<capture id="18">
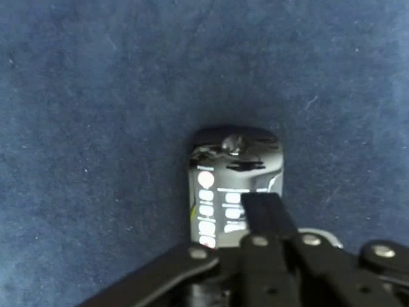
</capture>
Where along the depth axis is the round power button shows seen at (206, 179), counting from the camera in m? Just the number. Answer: 0.219
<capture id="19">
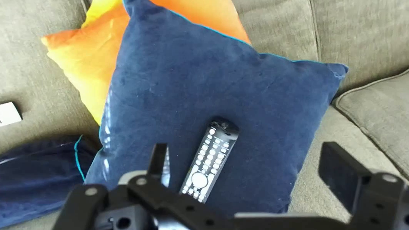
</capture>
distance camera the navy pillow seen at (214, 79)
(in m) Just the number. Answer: 0.447
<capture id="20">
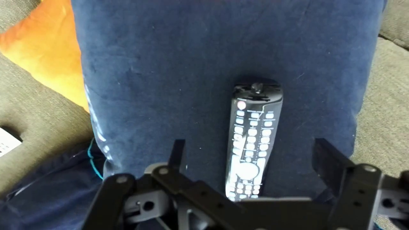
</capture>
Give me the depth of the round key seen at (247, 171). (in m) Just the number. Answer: 0.270
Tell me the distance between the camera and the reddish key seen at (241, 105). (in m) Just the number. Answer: 0.229
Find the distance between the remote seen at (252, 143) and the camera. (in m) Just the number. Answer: 0.248
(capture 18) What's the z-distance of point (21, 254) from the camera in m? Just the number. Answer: 0.251
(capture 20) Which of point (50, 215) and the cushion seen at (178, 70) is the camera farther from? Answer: point (50, 215)
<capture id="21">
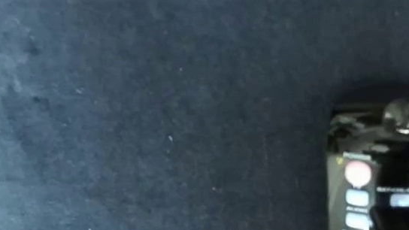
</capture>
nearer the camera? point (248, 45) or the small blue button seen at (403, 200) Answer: small blue button seen at (403, 200)
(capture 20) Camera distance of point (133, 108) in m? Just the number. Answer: 0.265
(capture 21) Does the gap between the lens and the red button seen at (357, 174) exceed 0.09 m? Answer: Yes
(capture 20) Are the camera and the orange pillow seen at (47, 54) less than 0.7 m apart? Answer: Yes
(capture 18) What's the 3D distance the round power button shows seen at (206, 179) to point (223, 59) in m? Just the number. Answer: 0.069
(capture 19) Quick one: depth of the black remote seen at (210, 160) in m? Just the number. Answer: 0.437
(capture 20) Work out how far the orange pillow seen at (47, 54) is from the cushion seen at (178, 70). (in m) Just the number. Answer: 0.233
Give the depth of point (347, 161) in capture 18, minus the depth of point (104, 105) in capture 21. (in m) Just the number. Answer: 0.072
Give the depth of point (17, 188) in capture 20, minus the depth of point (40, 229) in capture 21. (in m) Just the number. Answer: 0.312
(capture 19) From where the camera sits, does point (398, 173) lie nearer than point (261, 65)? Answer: No
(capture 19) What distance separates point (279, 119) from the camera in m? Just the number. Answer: 0.473
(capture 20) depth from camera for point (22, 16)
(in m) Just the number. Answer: 0.447
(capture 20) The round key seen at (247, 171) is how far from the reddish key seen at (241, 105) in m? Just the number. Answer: 0.085
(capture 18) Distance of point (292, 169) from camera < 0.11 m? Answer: No
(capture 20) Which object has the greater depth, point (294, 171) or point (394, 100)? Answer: point (394, 100)
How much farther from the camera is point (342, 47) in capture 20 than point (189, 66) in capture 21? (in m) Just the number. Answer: 0.073
